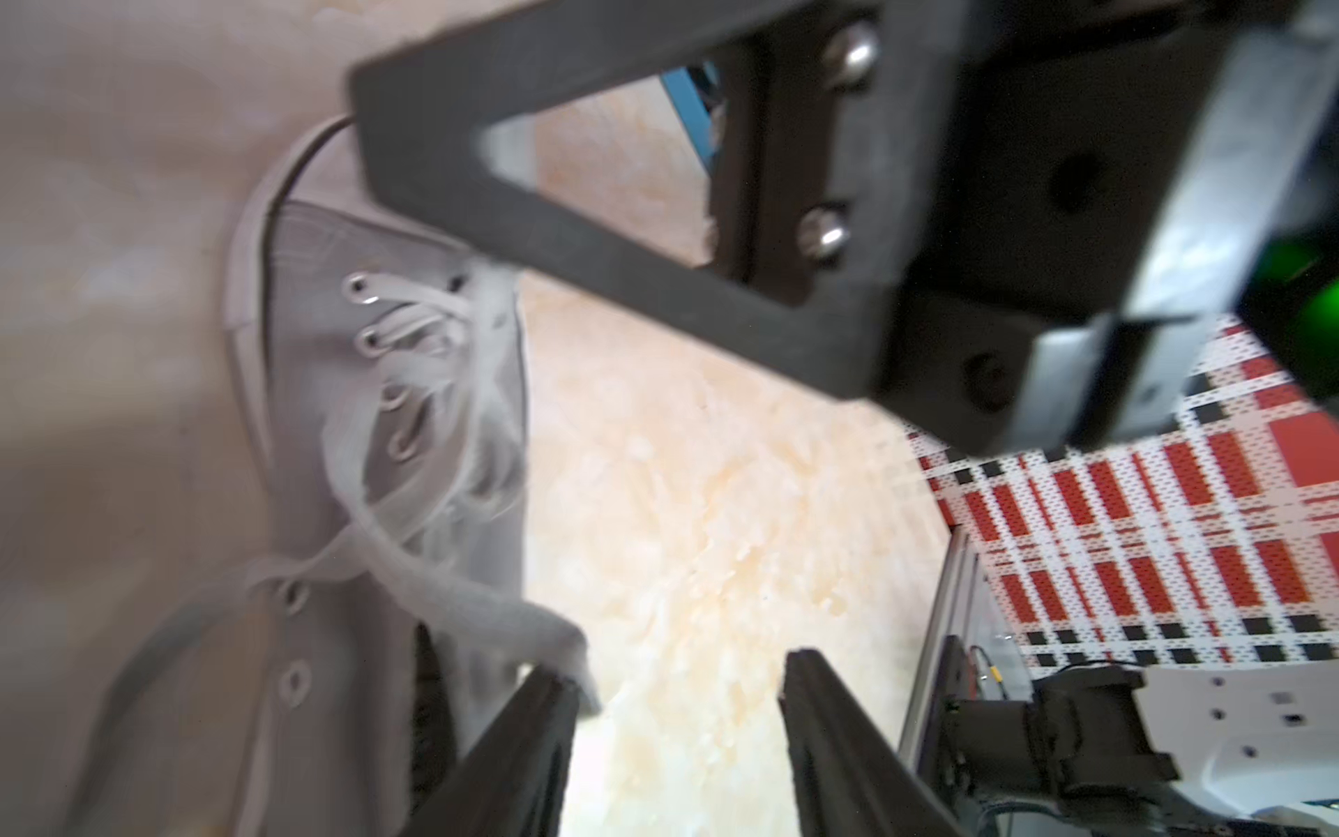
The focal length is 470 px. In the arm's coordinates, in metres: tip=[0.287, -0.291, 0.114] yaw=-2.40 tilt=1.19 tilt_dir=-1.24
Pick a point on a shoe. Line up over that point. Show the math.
Shoe: at (369, 318)
Where the gripper would land: (460, 697)
Error right in the image ≈ -0.067 m
Error up in the image ≈ 0.084 m
Image right, in the arm's axes = (cos(yaw), sin(yaw)) = (cos(-2.40), sin(-2.40)) = (-0.737, -0.675)
Image up, in the arm's axes = (-sin(yaw), cos(yaw)) = (0.675, -0.737)
Move = error right × image right + error up × image up = -0.067 × (-0.737, -0.675) + 0.084 × (0.675, -0.737) = (0.106, -0.017) m
Target = tip + move = (0.287, -0.291) + (0.106, -0.017) = (0.393, -0.308) m
Length of the move = √(0.106² + (-0.017)²) = 0.107 m
Already lined up (within 0.02 m)? 0.107 ≥ 0.02, so no
